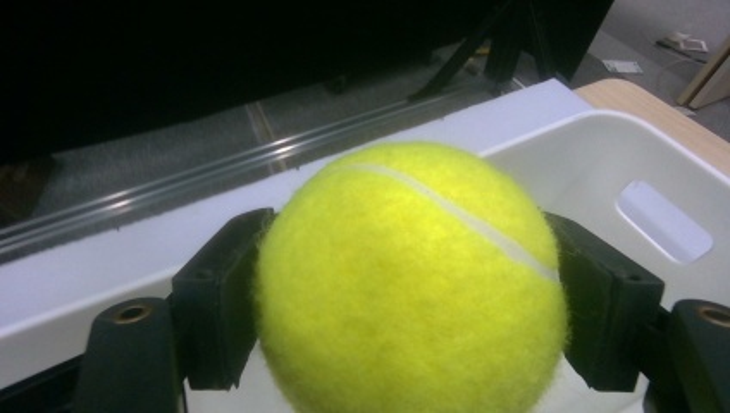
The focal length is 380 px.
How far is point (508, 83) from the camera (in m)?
1.39
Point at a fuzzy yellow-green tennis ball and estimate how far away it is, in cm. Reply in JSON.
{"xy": [412, 302], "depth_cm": 6.3}
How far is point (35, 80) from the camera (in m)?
0.85
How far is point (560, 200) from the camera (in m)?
0.20
